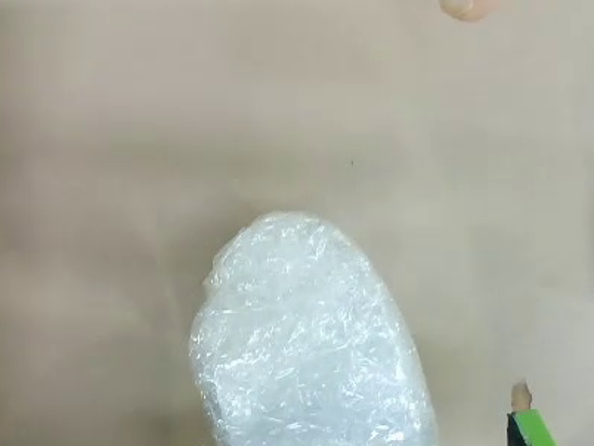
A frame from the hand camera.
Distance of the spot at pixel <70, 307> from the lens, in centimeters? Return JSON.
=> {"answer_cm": 19.2}
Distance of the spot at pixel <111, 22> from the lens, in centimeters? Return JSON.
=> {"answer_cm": 19.3}
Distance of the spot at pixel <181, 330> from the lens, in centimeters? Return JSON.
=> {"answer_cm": 19.4}
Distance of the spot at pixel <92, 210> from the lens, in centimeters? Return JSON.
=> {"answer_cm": 19.2}
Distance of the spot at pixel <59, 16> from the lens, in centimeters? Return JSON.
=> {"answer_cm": 19.1}
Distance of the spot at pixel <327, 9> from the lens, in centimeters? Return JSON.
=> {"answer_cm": 19.7}
